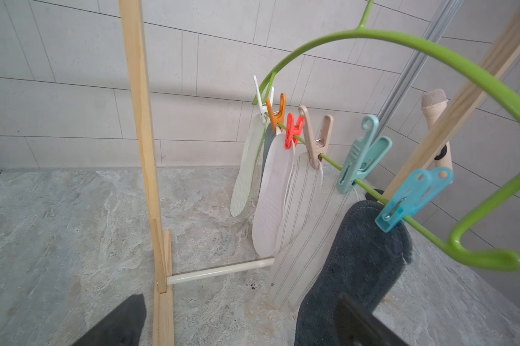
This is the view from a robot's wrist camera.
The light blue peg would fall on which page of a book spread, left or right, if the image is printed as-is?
Right.
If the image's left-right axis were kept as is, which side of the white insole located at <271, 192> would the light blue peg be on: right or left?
Right.
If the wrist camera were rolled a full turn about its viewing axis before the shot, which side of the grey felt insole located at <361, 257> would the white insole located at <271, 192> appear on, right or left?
Left.
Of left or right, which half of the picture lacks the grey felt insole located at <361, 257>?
Left.
